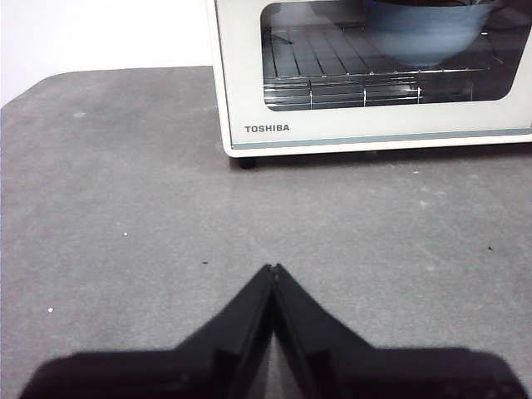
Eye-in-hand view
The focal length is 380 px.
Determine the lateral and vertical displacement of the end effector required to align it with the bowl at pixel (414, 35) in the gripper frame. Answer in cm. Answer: right: 11.6, up: 8.9
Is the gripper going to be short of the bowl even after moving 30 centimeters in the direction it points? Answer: no
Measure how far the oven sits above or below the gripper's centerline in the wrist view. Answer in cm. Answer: up: 5.0
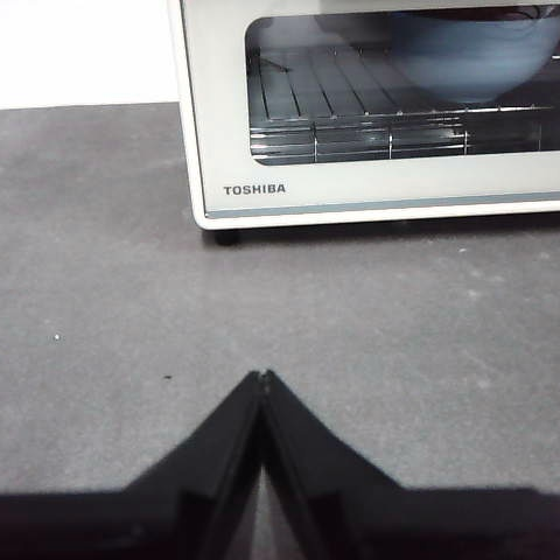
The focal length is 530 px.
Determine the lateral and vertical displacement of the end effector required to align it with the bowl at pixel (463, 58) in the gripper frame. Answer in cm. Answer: right: 11.9, up: 8.4
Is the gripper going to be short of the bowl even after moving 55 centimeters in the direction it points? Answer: no
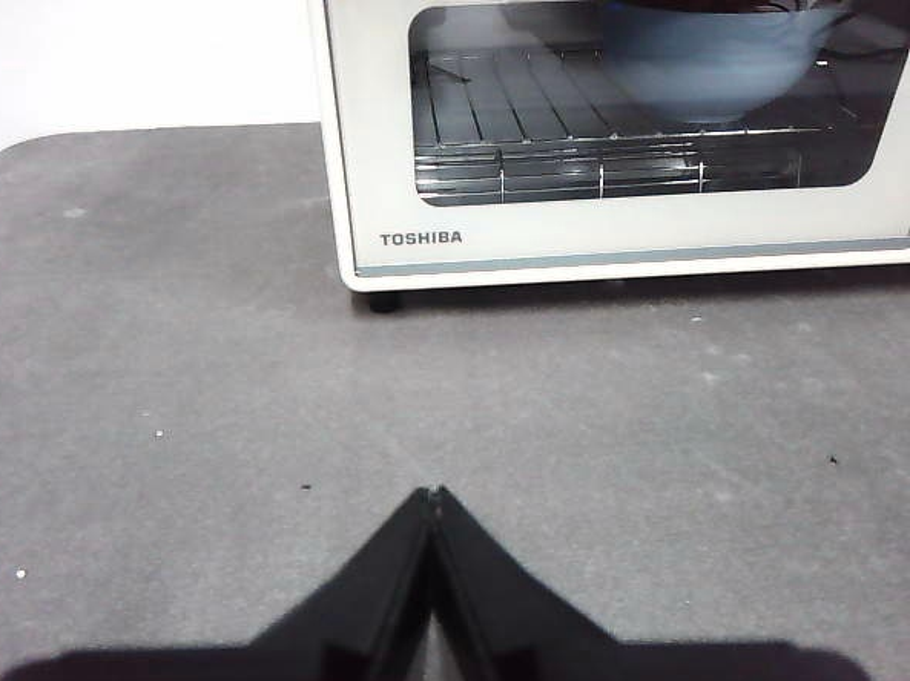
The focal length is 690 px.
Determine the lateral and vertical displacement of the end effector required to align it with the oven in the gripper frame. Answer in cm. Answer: right: 7.0, up: 5.8
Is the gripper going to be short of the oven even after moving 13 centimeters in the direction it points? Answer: yes
